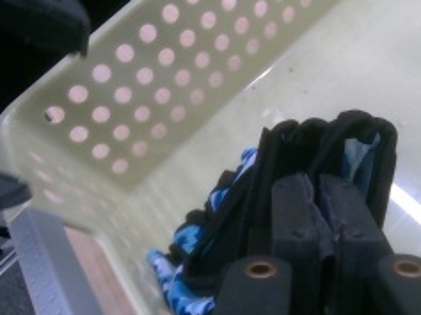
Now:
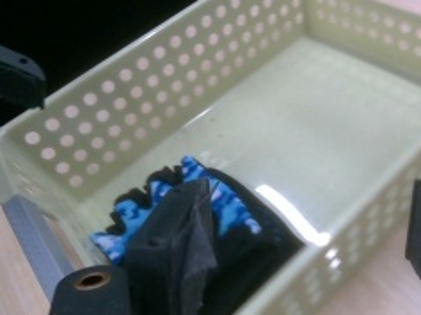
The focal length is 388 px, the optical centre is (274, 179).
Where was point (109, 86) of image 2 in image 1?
[149, 32]
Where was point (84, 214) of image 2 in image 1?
[134, 211]
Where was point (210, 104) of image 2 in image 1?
[287, 48]
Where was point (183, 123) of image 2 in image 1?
[253, 78]
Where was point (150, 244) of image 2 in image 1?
on the gripper
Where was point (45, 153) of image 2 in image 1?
[74, 134]
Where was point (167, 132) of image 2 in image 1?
[233, 92]
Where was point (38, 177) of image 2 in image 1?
[67, 167]
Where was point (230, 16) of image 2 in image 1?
out of view
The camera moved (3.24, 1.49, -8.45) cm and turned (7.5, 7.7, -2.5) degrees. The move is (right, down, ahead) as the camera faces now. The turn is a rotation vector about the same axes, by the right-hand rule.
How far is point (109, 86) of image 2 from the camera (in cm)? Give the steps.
Same point in image 1: (149, 32)
Lens distortion: small
With the camera's turn undone = (149, 32) rotated by (-7.5, -7.7, 2.5) degrees = (101, 75)
Parallax in y = 75 - 86 = -11 px
Pixels from centre = 75 - 179 = -104 px
Depth = (focal length * move down - pixels from centre * move ahead) / parallax = (388 * 1.49 - (-104) * (-8.45)) / (-11) = (578.12 - 878.8) / (-11) = -300.68 / (-11) = 27.3 cm
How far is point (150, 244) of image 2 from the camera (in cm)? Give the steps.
Same point in image 1: it moves with the camera, so can't triangulate
Depth: about 6.9 cm
